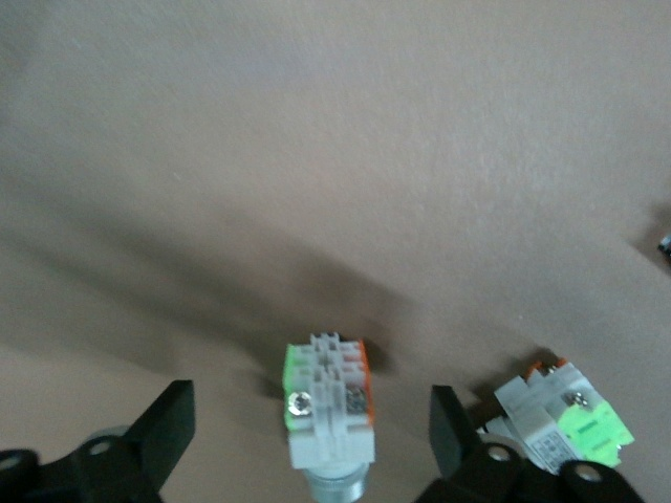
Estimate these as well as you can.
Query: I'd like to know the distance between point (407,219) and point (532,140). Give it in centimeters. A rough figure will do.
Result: About 5 centimeters apart.
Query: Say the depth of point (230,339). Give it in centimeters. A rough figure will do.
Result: 16 centimeters from the camera.
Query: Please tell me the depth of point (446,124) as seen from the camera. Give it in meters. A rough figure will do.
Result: Its depth is about 0.14 meters.
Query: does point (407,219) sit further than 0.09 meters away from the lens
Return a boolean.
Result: true
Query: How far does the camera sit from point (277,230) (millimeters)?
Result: Depth: 150 millimeters.
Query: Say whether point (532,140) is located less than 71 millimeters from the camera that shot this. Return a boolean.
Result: false
